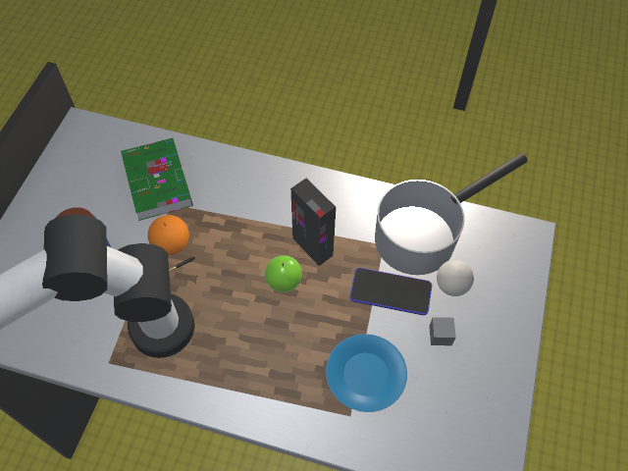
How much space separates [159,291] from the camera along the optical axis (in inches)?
43.10

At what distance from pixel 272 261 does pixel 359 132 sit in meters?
1.536

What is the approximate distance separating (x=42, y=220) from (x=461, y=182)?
166.7 centimetres

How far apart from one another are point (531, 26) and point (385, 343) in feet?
7.525

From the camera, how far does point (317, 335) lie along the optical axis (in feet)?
4.259

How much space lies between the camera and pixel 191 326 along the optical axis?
1.274 m

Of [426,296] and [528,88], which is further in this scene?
[528,88]

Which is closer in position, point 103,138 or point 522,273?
point 522,273

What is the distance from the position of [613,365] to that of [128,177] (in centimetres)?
169.8

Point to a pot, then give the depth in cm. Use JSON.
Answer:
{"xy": [426, 221], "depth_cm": 142.6}

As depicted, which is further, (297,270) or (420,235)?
(420,235)

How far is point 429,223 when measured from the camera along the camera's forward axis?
142.4 cm

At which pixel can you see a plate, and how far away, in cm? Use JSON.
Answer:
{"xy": [366, 373], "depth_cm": 125.6}

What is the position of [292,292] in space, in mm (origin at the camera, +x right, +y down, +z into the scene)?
(-42, 113, 1344)

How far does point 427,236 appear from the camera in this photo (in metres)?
1.407

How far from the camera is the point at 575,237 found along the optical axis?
2.503 m

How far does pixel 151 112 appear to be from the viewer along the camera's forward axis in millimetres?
2801

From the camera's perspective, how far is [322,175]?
4.892ft

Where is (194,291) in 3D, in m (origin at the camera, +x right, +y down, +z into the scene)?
(-0.236, 0.112, 1.344)
